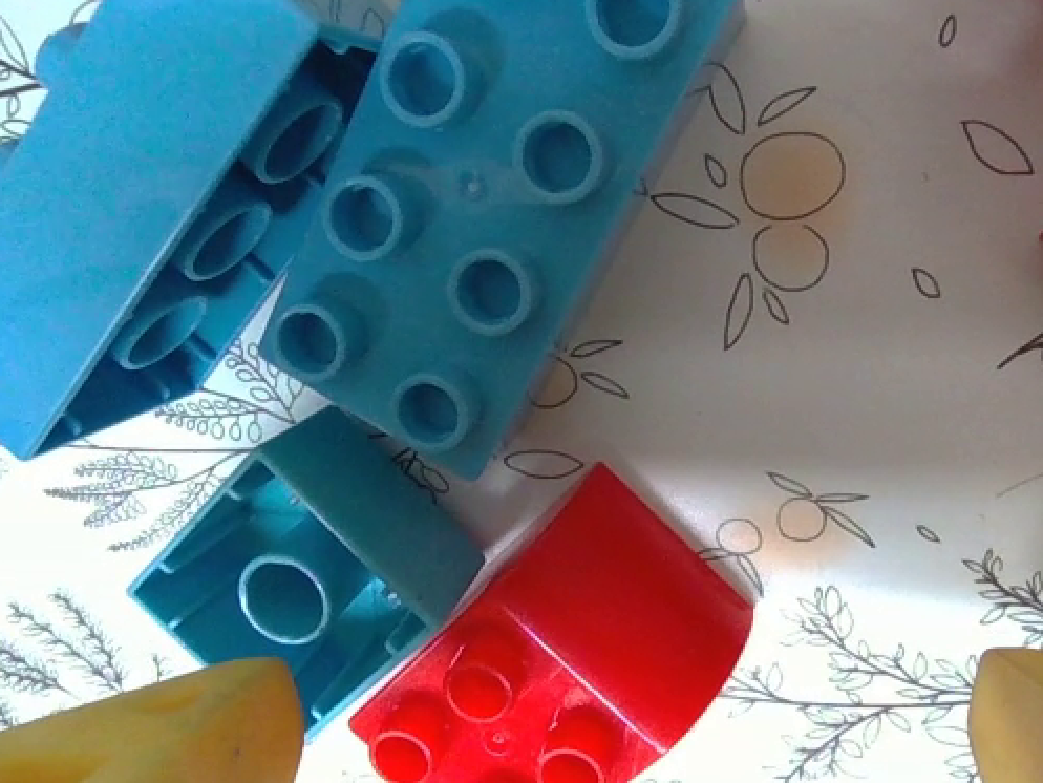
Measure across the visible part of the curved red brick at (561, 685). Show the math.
Real size ≈ 3.1 cm
Opposite edges: (473, 600), (647, 767)
Size in pixels = √((647 - 473)² + (767 - 600)²) = 241 px
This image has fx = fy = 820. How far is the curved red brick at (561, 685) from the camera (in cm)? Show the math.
Depth = focal length × real size / size in pixels = 820 × 3.1 / 241 = 10.5 cm
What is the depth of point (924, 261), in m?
0.10
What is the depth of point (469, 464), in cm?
9.9
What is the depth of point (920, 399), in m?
0.11
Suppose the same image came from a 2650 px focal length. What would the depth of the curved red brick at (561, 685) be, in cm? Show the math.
Depth = focal length × real size / size in pixels = 2650 × 3.1 / 241 = 34.1 cm
